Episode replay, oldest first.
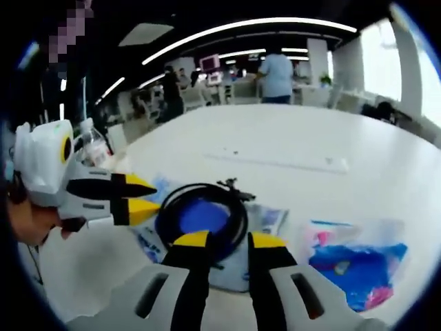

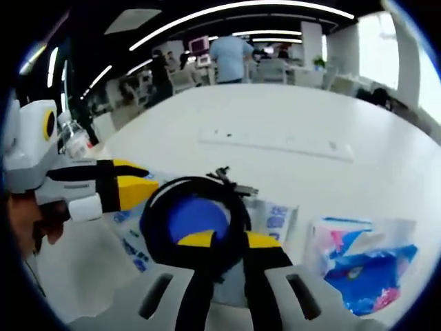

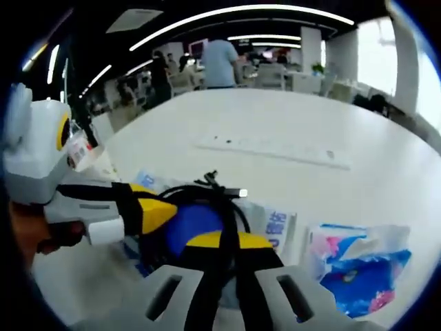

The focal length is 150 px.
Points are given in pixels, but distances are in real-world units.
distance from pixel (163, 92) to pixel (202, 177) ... 3.26m
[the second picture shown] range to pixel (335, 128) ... 0.26m
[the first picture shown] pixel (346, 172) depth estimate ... 0.20m
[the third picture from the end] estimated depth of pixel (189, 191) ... 0.19m
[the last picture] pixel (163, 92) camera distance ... 2.68m
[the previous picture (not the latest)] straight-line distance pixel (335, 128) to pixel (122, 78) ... 5.41m
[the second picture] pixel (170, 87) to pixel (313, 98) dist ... 3.00m
